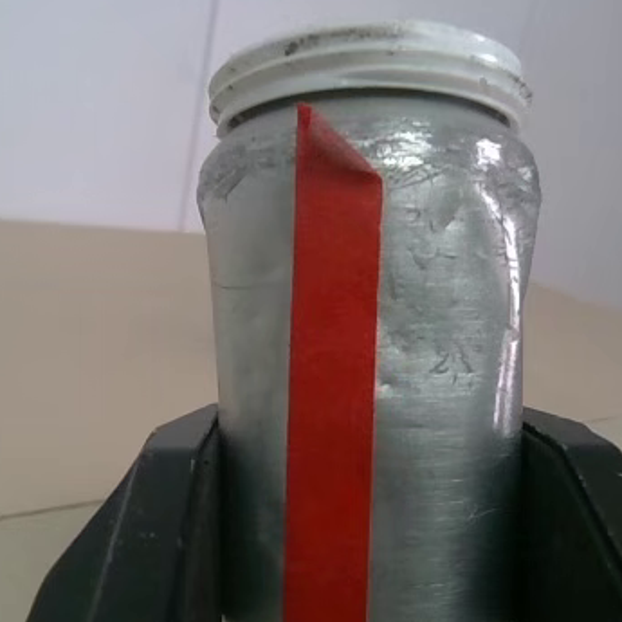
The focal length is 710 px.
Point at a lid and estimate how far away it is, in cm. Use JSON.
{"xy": [395, 54], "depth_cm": 7.5}
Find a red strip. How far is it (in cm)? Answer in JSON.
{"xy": [336, 184], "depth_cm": 7.3}
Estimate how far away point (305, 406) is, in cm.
7.2
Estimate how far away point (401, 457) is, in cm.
7.5
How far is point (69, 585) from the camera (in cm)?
6.4
